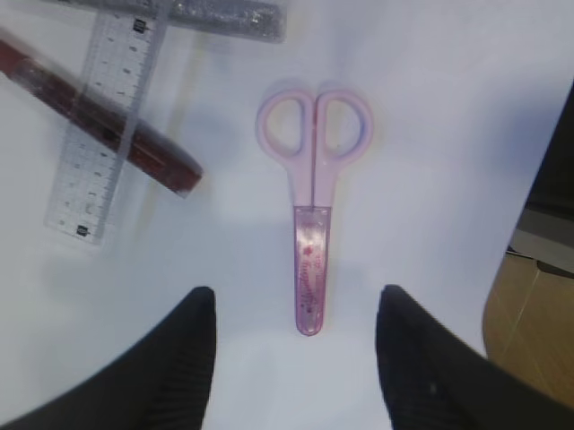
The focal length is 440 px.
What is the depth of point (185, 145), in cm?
21.8
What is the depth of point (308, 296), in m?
0.223
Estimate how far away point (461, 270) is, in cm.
21.6
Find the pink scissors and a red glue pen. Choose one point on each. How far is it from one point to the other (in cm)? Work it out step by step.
Pink scissors: pixel (312, 210), depth ≈ 21.1 cm
Red glue pen: pixel (98, 121), depth ≈ 21.0 cm
Difference in the image plane ≈ 11.0 cm
Depth difference = 21.1 - 21.0 = 0.1 cm
Straight-line distance = √(difference in the image plane² + depth difference²) = √(11.0² + 0.1²) = 11.0 cm
